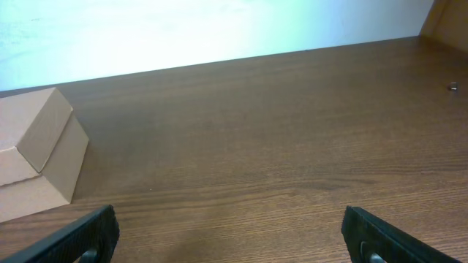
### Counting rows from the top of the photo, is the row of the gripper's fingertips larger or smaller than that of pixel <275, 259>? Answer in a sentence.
The row number is smaller for the gripper's fingertips.

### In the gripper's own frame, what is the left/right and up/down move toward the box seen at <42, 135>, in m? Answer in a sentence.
In the tool frame, pointing the fingers straight at the box seen at <42, 135> calls for a shift of 0.225 m to the left and 0.049 m down.

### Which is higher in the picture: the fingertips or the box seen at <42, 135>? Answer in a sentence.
The box seen at <42, 135> is higher in the picture.

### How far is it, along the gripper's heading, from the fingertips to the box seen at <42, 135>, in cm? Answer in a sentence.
For the fingertips to be even with the box seen at <42, 135>, the arm must advance 17.7 cm.

